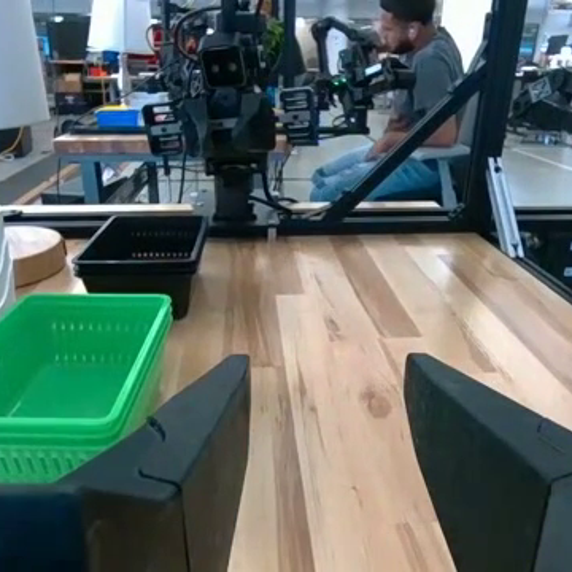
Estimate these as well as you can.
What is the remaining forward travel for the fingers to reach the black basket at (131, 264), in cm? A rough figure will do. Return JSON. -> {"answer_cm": 37}
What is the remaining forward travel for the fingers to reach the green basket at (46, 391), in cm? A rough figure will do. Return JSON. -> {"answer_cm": 24}
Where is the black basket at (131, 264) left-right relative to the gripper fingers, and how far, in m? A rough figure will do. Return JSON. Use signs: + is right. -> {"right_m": -0.16}
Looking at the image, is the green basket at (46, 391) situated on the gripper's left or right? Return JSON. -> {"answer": "left"}
